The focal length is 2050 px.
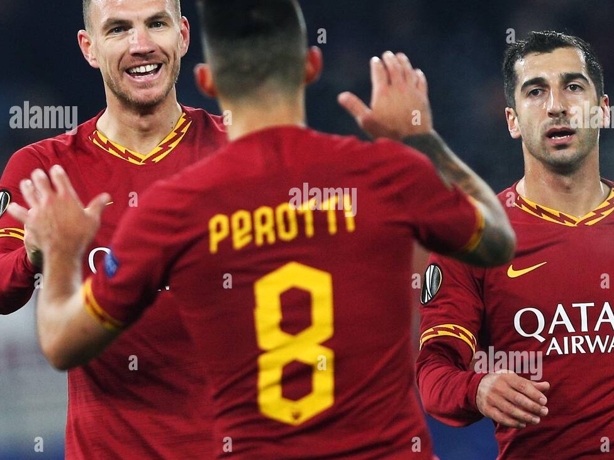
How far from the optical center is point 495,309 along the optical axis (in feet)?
23.8

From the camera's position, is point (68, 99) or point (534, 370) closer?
point (534, 370)

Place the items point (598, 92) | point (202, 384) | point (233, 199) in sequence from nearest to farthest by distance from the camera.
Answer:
point (233, 199)
point (202, 384)
point (598, 92)

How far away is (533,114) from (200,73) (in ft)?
10.8

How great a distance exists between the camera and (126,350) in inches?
256

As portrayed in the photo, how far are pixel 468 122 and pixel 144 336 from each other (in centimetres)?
577

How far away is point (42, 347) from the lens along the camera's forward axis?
4501 millimetres

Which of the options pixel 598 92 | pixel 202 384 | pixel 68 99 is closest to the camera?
pixel 202 384

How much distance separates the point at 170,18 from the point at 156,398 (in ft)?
4.63

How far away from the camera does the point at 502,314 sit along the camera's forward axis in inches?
285

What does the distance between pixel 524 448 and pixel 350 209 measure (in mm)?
3052

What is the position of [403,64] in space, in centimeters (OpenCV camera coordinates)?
(23, -40, 491)

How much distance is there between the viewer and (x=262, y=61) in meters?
4.38

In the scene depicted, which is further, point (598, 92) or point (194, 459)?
point (598, 92)

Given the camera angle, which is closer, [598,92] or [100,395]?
[100,395]

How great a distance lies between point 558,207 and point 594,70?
0.57 meters

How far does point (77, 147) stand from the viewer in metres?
7.06

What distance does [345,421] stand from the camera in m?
4.28

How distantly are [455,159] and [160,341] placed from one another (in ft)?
6.06

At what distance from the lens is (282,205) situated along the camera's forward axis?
427cm

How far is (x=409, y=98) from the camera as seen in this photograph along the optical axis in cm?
483

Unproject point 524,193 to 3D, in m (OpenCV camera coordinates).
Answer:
(0.83, -0.14, 7.80)

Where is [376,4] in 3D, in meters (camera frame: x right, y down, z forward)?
(0.44, -1.45, 13.11)
